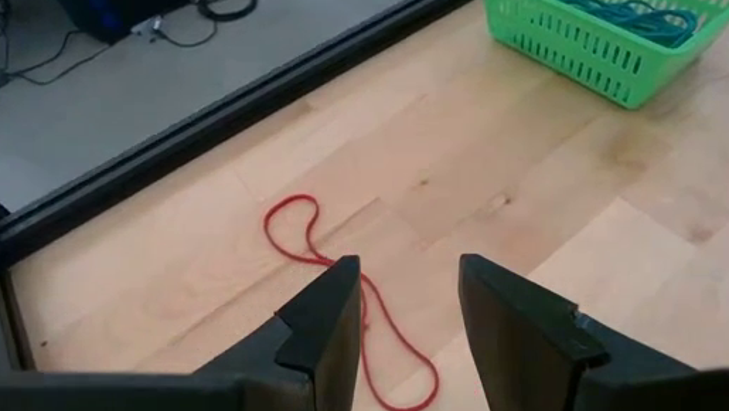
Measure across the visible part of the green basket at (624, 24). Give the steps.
Physical size: about 14.6 cm
Opposite edges: (489, 24), (726, 24)
Apparent size = 726 - 489 = 237 px
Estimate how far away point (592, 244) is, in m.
0.244
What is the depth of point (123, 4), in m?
1.947
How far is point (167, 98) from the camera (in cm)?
170.7
